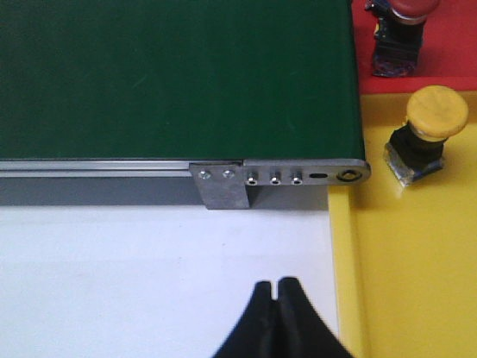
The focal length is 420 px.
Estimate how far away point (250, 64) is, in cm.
30.3
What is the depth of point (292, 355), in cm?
7.8
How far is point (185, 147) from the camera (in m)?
0.276
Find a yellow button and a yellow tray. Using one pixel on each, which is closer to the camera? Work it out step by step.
Yellow button: at (436, 108), depth: about 27.1 cm
Yellow tray: at (443, 258), depth: about 30.8 cm
Comparison: 27.1 < 30.8
Closer to the camera: yellow button
